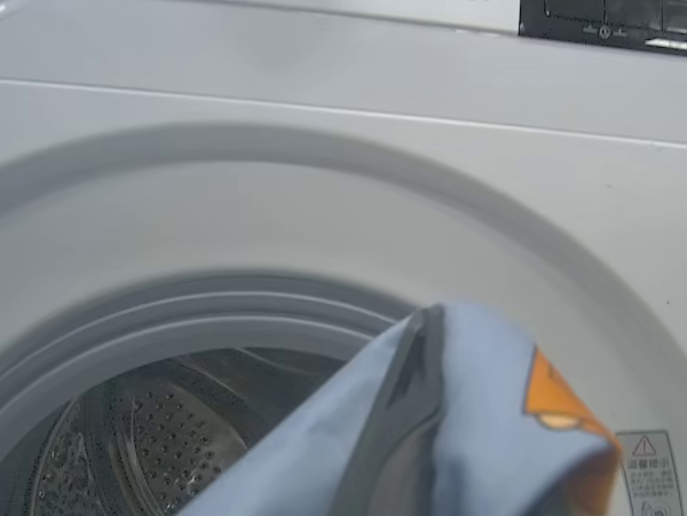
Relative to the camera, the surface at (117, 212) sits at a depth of 25.8 centimetres.
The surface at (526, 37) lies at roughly 23.2 centimetres from the camera.
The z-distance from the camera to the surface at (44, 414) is 26.7 centimetres.
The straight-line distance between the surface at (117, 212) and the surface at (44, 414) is 9.2 centimetres.
